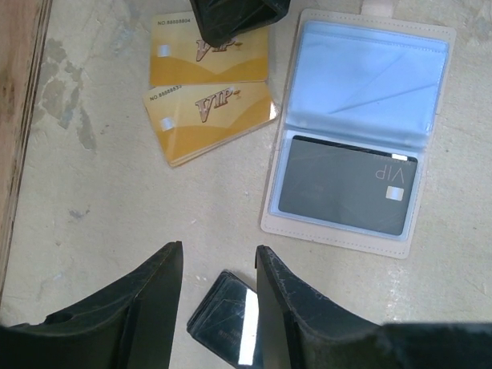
Q1. If someone blew on the card holder near <367, 75> from the side facing away from the middle of the photo, which way would it drift in the image, left or right?
A1. left

Q2. If a printed copy of the photo were rotated by 180 degrees twice, where would the black card near <348, 182> be, right or left?
A2. right

Q3. Which sideways nudge to the orange-yellow card near <187, 62> is the risky one with the black card near <348, 182> nearby, left or right from the camera's view?
A3. right

Q4. Sliding the card holder near <367, 75> straight sideways out of the frame, which way is the shorter trip, right or left?
A4. right

